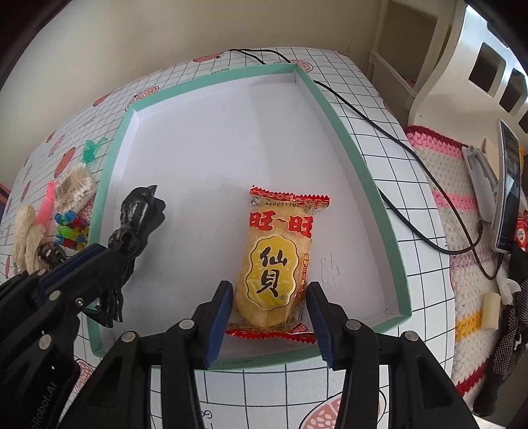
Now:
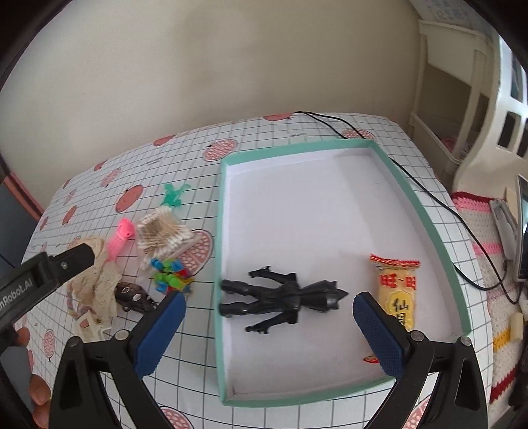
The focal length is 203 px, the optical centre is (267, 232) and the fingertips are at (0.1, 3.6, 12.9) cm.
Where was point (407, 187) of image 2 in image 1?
[331, 111]
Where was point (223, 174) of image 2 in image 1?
[127, 119]
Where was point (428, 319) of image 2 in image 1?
[341, 285]
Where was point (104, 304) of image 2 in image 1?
[29, 264]
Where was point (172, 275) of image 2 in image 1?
[66, 227]
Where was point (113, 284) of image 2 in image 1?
[35, 245]
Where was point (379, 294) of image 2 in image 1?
[246, 241]
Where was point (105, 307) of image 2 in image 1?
[30, 267]
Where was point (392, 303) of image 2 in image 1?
[260, 253]
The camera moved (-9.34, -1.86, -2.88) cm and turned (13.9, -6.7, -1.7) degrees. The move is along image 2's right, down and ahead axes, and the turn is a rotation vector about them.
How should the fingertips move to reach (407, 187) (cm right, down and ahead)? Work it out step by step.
In image 1: (331, 111)
Lens distortion: too large to triangulate
Estimated depth: about 20.3 cm
Right of the camera: about 17.3 cm
Down from the camera: about -5.5 cm
Offset = (right, down, depth) - fingertips = (17.3, -5.5, 20.3) - (0.1, 3.6, 12.9) = (17.2, -9.1, 7.4) cm
Between the fingers? no
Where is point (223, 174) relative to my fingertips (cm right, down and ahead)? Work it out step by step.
In image 1: (127, 119)
Lens distortion: too large to triangulate
Estimated depth: about 25.5 cm
Right of the camera: about -5.8 cm
Down from the camera: about -7.7 cm
Offset = (right, down, depth) - fingertips = (-5.8, -7.7, 25.5) - (0.1, 3.6, 12.9) = (-5.9, -11.3, 12.6) cm
Between the fingers? no
